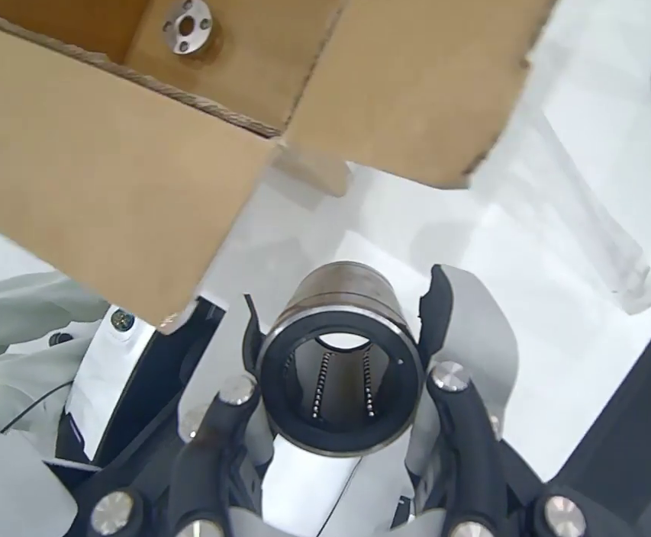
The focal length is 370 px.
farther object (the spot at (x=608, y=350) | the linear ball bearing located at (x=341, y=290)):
spot at (x=608, y=350)
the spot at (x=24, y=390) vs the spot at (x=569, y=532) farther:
spot at (x=24, y=390)
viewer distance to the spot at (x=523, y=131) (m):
0.317
